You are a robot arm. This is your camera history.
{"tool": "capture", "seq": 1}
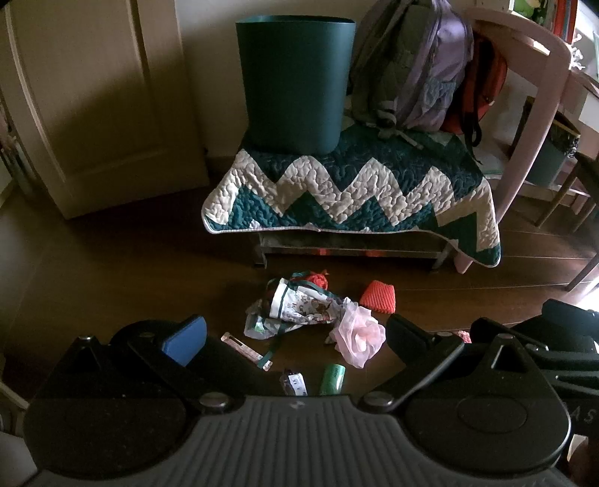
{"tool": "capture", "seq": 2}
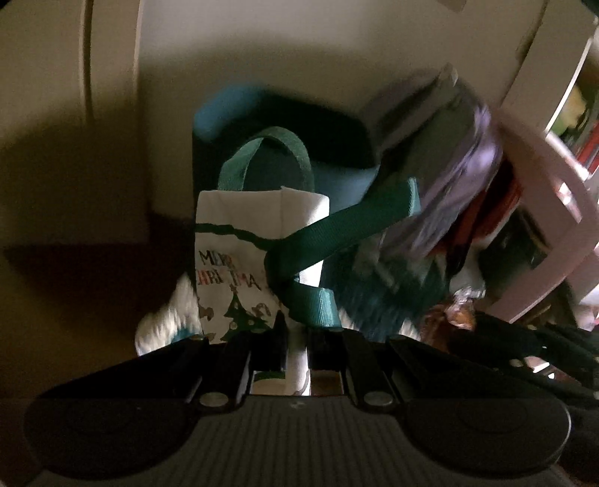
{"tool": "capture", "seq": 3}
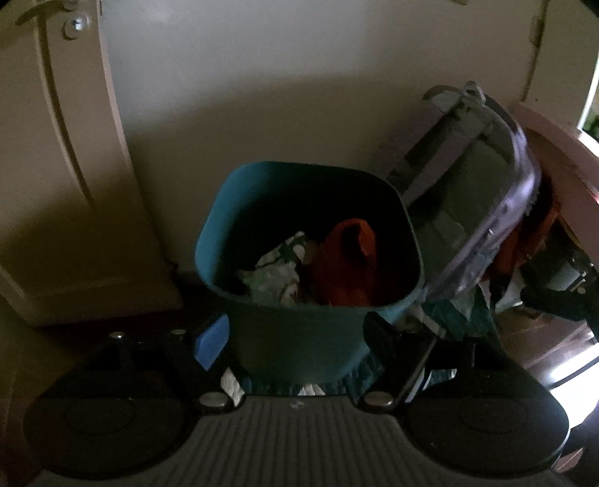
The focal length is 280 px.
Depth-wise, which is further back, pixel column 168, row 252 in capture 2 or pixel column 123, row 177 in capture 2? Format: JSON {"value": "pixel column 168, row 252 in capture 2"}
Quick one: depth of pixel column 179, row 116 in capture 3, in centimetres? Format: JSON {"value_cm": 52.3}
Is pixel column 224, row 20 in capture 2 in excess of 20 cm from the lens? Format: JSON {"value": true}
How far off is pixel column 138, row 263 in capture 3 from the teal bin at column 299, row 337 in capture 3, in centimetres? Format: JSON {"value_cm": 64.0}
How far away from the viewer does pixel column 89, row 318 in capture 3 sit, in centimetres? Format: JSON {"value_cm": 80.3}
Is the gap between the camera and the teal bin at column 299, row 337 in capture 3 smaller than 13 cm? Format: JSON {"value": false}
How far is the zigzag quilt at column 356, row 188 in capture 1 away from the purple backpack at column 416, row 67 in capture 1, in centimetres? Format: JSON {"value_cm": 32.7}
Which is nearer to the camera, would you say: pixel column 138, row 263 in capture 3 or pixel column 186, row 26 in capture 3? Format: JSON {"value": "pixel column 186, row 26 in capture 3"}
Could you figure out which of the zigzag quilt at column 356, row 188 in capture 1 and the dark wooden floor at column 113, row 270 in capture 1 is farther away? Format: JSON {"value": "dark wooden floor"}
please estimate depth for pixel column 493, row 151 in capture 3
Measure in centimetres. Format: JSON {"value_cm": 33.6}
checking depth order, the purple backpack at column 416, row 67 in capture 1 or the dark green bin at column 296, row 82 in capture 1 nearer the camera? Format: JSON {"value": "dark green bin"}
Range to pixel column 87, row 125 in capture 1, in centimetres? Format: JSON {"value_cm": 72.1}
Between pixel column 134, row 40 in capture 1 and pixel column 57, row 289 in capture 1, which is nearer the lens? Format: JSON {"value": "pixel column 134, row 40 in capture 1"}
